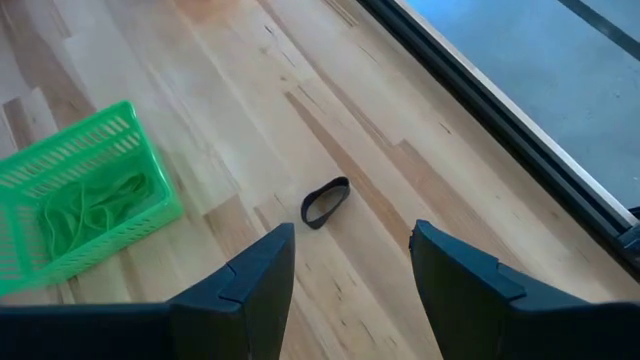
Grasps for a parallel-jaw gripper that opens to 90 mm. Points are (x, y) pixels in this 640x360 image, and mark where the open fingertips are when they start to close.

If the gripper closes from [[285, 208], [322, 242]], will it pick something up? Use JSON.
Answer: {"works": false, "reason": "slips"}

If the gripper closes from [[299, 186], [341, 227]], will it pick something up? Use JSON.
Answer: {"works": true}

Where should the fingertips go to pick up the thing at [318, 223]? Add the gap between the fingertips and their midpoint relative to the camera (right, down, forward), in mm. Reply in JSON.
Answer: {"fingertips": [[306, 184], [344, 219]], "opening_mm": 48, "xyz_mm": [-2, 20, 301]}

